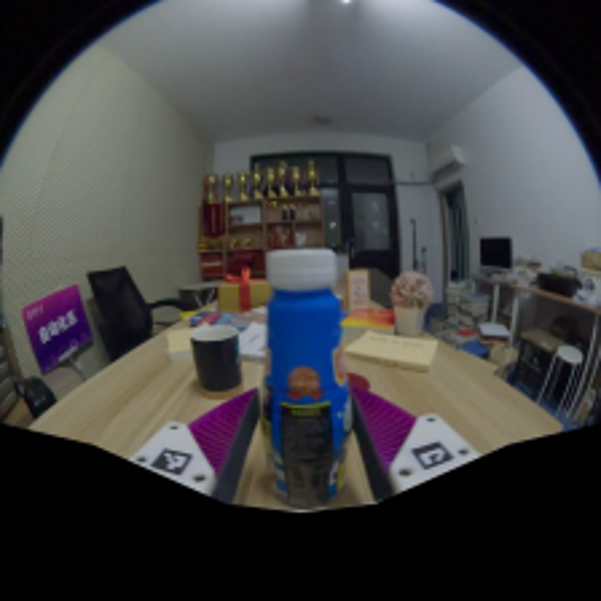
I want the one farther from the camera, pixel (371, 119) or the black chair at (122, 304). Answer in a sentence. Pixel (371, 119), it's more distant.
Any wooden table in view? yep
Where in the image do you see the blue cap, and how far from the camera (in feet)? I can't answer that: there isn't a blue cap in the photo.
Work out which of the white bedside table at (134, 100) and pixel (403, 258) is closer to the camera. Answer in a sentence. This photo doesn't show any white bedside table.
